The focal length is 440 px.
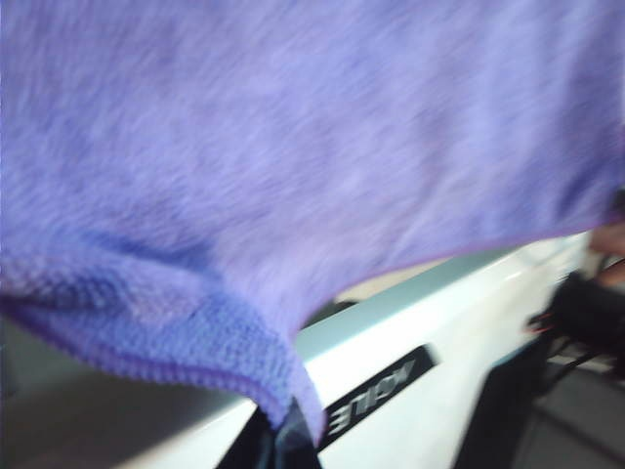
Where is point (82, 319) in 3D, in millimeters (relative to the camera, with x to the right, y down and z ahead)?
(-47, 17, 88)

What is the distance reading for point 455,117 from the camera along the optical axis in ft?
0.560

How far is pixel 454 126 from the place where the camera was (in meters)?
0.172

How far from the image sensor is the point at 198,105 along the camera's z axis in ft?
0.359

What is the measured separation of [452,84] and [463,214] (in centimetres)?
5.9

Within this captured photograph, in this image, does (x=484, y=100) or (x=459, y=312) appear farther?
(x=459, y=312)

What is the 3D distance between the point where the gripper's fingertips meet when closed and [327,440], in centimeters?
13.5

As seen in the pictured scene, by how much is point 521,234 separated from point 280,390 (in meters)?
0.185

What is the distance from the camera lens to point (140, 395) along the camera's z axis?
13.8 centimetres

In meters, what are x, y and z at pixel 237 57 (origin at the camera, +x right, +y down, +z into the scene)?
(-0.021, -0.045, 0.112)

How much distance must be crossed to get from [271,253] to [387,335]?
0.111 meters

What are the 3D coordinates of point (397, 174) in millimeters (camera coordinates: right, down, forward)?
(28, -22, 160)

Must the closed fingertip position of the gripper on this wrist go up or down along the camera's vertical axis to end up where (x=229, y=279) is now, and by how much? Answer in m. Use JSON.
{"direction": "up", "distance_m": 0.026}

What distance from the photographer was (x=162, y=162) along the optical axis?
106 mm

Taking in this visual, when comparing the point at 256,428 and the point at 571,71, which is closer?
the point at 256,428

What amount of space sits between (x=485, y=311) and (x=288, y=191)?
0.228 metres

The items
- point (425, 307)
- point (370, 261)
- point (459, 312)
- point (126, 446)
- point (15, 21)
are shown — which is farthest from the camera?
point (459, 312)

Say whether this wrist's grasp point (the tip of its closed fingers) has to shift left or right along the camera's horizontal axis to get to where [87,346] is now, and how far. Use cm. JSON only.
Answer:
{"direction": "left", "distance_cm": 3.6}

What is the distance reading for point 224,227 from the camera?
4.71 inches

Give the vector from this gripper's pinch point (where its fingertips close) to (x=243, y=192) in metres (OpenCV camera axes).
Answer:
(-0.012, -0.050, 0.026)

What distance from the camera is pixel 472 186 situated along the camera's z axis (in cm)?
19.3

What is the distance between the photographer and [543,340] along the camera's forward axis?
43.0 cm

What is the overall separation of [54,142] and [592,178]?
25.7 centimetres

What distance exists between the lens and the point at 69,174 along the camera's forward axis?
95mm

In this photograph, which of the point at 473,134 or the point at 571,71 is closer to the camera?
the point at 473,134

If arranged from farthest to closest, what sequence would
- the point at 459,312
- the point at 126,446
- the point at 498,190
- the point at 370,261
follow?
1. the point at 459,312
2. the point at 498,190
3. the point at 370,261
4. the point at 126,446

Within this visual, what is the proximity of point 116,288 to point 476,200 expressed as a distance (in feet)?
0.520
